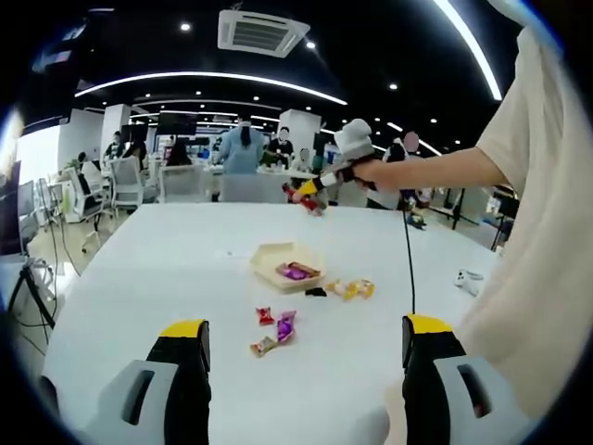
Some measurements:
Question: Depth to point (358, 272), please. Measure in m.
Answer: 0.58

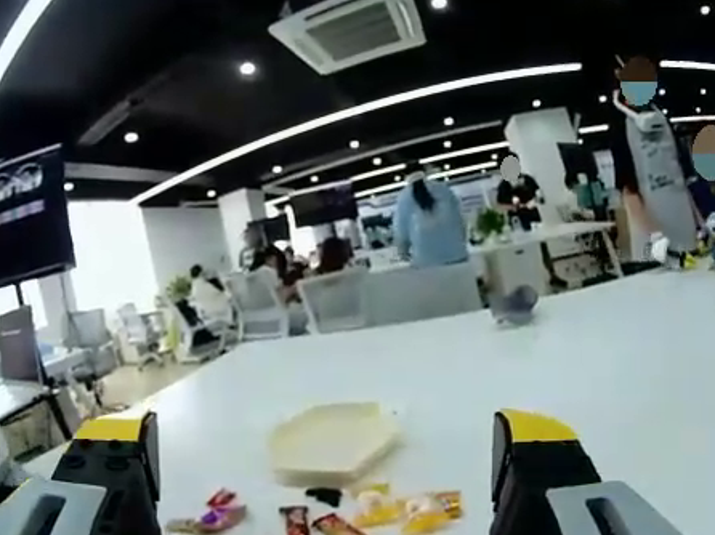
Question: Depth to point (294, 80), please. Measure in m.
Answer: 3.23

